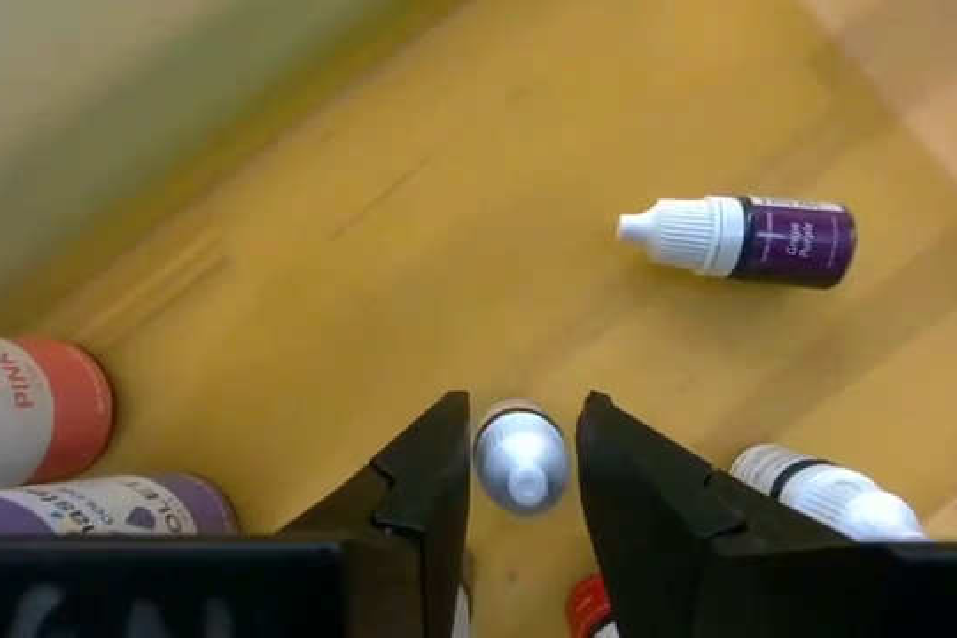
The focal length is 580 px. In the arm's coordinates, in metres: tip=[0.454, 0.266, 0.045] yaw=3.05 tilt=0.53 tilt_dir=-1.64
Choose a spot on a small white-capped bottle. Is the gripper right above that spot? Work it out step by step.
Small white-capped bottle: pixel (521, 463)
Where the gripper would land: (534, 425)
Offset right in the picture ≈ -0.003 m
Offset up in the picture ≈ -0.006 m
Picture right, in the arm's axes = (cos(yaw), sin(yaw)) = (cos(3.05), sin(3.05)) = (-0.996, 0.091)
Picture up, in the arm's axes = (-sin(yaw), cos(yaw)) = (-0.091, -0.996)
Move = offset right × picture right + offset up × picture up = -0.003 × (-0.996, 0.091) + (-0.006) × (-0.091, -0.996) = (0.004, 0.006) m
New position = tip + move = (0.454, 0.266) + (0.004, 0.006) = (0.458, 0.272) m
Distance to move = √(0.004² + 0.006²) = 0.007 m
Lined up (within 0.02 m)? 0.007 < 0.02, so yes
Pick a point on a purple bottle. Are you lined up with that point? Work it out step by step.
Purple bottle: pixel (738, 238)
Where the gripper would land: (534, 425)
Offset right in the picture ≈ 0.044 m
Offset up in the picture ≈ 0.039 m
Picture right, in the arm's axes = (cos(yaw), sin(yaw)) = (cos(3.05), sin(3.05)) = (-0.996, 0.091)
Picture up, in the arm's axes = (-sin(yaw), cos(yaw)) = (-0.091, -0.996)
Move = offset right × picture right + offset up × picture up = 0.044 × (-0.996, 0.091) + 0.039 × (-0.091, -0.996) = (-0.047, -0.035) m
New position = tip + move = (0.454, 0.266) + (-0.047, -0.035) = (0.407, 0.231) m
Distance to move = √((-0.047)² + (-0.035)²) = 0.059 m
Lined up (within 0.02 m)? 0.059 ≥ 0.02, so no
